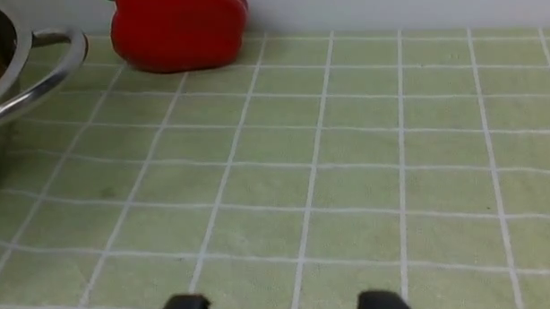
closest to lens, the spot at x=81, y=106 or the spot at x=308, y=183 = the spot at x=308, y=183
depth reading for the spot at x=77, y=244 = 34.3 centimetres
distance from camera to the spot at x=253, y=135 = 41.0 centimetres
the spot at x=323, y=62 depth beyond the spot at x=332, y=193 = 11.0 centimetres
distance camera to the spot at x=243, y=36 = 51.4 centimetres
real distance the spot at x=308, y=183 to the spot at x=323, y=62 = 12.3 centimetres
